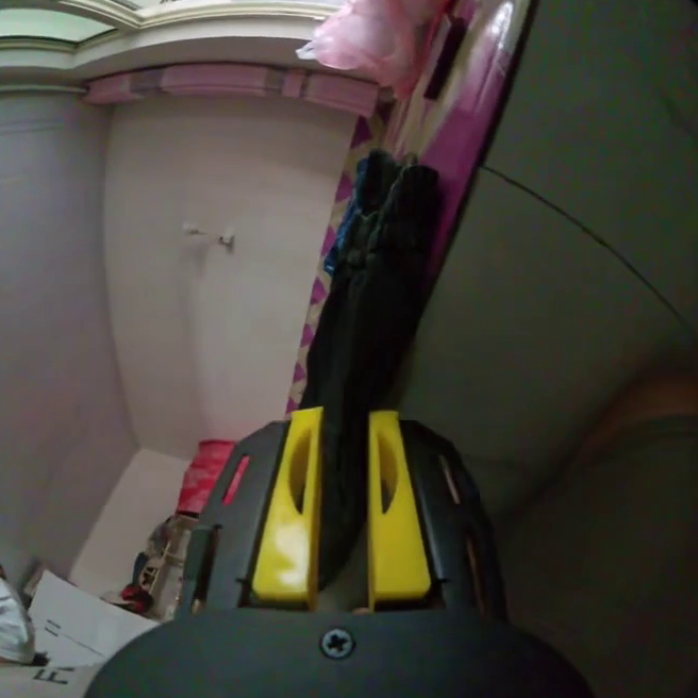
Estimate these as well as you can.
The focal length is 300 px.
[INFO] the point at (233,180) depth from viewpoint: 220.8 cm
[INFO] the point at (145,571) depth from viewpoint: 221.5 cm
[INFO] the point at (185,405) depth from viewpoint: 332.9 cm
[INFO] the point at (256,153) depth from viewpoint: 210.5 cm
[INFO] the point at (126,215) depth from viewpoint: 227.4 cm
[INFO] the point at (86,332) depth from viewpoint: 248.4 cm
